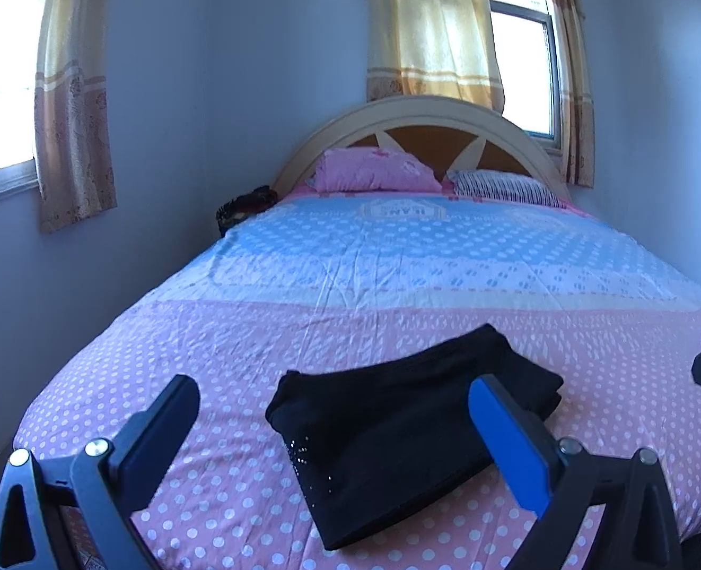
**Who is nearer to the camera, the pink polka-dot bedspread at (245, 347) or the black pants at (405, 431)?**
black pants

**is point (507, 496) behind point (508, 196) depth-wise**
no

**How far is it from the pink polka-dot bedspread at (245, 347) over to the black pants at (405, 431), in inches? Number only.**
9.7

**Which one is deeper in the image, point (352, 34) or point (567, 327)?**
point (352, 34)

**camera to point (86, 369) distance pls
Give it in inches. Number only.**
13.5

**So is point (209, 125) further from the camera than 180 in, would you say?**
no

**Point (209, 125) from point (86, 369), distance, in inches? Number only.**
77.9

